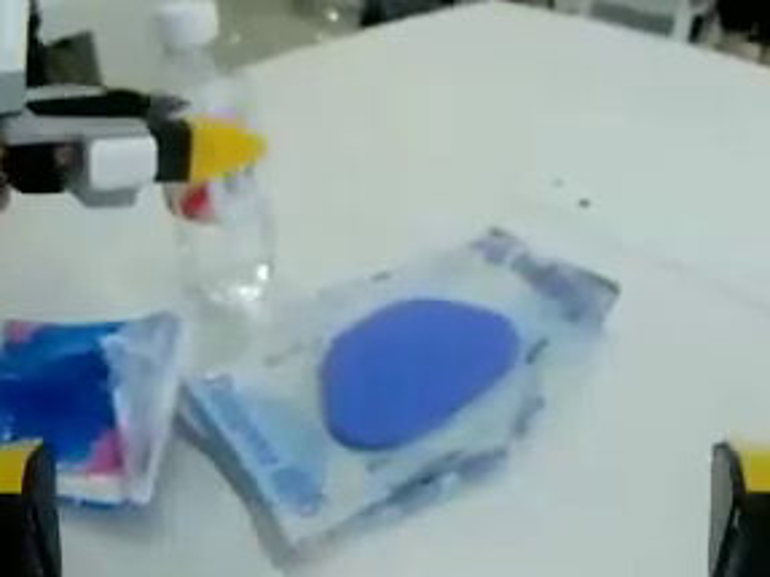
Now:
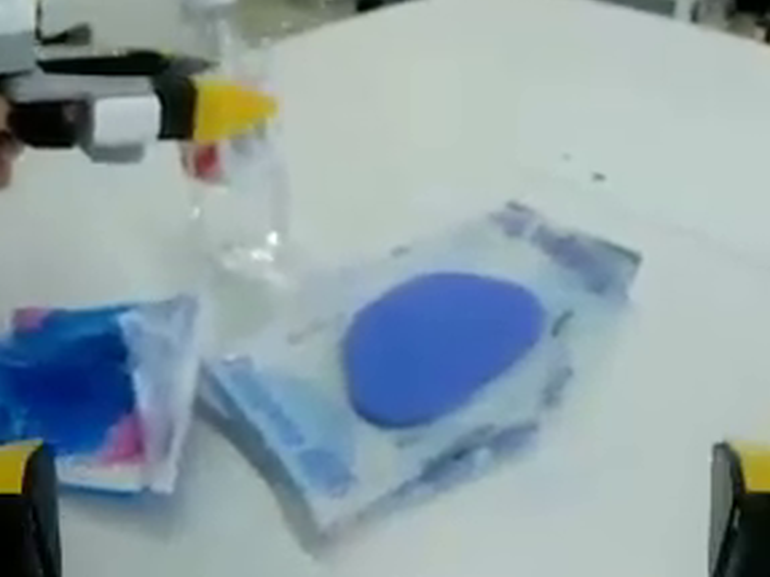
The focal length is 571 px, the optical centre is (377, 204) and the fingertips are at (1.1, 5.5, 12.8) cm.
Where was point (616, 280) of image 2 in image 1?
[593, 310]
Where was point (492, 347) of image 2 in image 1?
[465, 374]
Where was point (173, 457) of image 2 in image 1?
[151, 472]
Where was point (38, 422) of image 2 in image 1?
[25, 433]
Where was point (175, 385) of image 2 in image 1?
[155, 402]
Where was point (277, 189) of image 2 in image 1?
[265, 220]
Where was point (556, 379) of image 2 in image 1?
[528, 407]
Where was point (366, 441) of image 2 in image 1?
[337, 462]
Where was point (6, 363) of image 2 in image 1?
out of view
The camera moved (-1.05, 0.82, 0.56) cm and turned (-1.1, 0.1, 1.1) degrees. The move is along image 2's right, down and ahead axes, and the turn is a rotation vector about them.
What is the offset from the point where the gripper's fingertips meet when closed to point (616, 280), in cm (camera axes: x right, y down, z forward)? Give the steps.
In image 1: (593, 310)
Lens distortion: too large to triangulate
Depth ≈ 28.3 cm
Right of the camera ≈ 12.8 cm
Down from the camera ≈ 4.1 cm
Offset = (right, down, depth) - fingertips = (12.8, 4.1, 28.3) - (1.1, 5.5, 12.8) = (11.7, -1.4, 15.5) cm
Between the fingers? no
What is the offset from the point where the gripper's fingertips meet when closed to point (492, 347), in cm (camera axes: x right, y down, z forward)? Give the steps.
In image 1: (465, 374)
Lens distortion: small
Corrected for the turn = (465, 374) rotated by (1.1, -0.1, -1.1) degrees = (467, 360)
Parallax in x = 467 - 492 = -25 px
Pixels from centre = 467 - 377 = 90 px
Depth = (focal length · move right - pixels from centre · move ahead) / parallax = (571 · (-1.05) - 90 · 0.56) / (-25) = (-599.55 - 50.4) / (-25) = -649.95 / (-25) = 26.0 cm
Right of the camera ≈ 5.4 cm
Down from the camera ≈ 6.8 cm
Offset = (right, down, depth) - fingertips = (5.4, 6.8, 26.0) - (1.1, 5.5, 12.8) = (4.3, 1.3, 13.2) cm
Between the fingers? no
